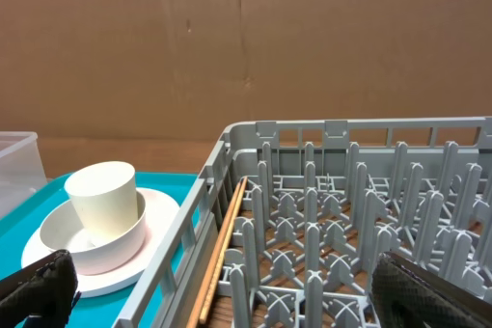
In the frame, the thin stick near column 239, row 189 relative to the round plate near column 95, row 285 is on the right.
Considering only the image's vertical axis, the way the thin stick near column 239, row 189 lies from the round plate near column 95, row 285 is up.
